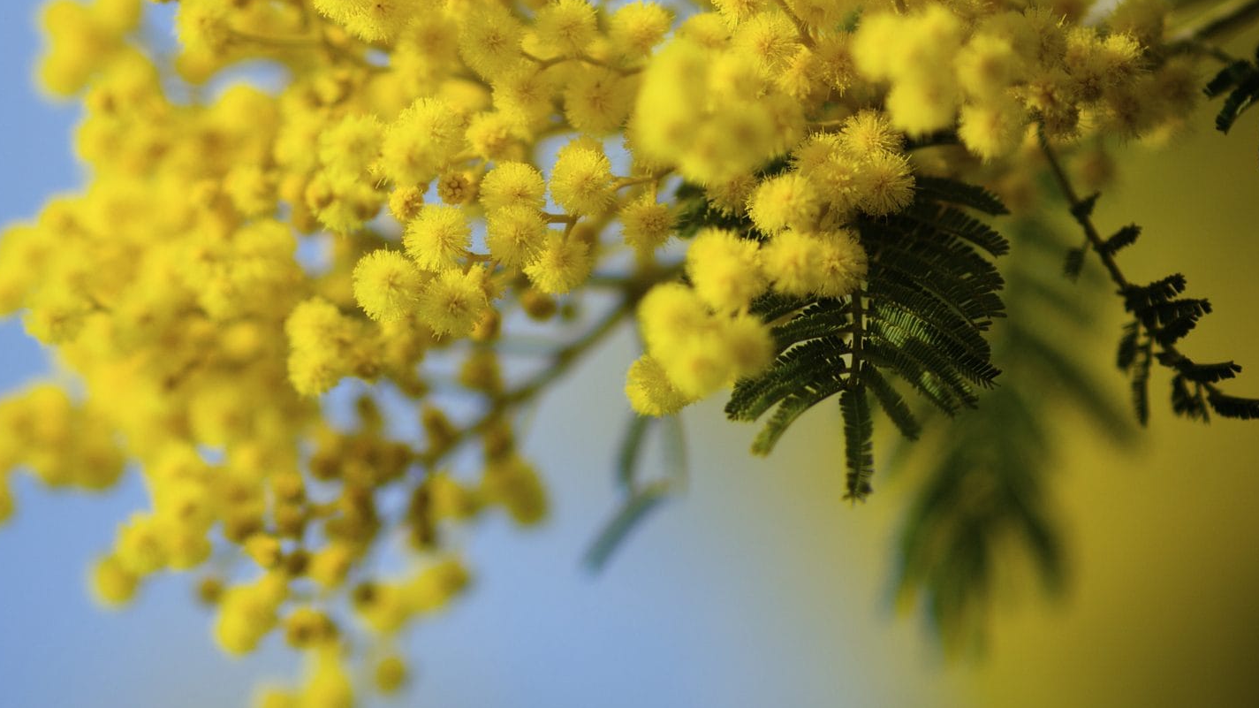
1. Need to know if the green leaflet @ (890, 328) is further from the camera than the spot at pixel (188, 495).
no
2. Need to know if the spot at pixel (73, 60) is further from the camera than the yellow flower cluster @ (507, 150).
yes
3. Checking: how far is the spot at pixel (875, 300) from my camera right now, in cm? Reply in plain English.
The camera sees the spot at pixel (875, 300) at a depth of 17.4cm.
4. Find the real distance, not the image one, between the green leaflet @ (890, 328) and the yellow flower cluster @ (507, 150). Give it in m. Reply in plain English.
As the crow flies, the green leaflet @ (890, 328) to the yellow flower cluster @ (507, 150) is 0.046m.
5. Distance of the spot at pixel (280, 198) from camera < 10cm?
no
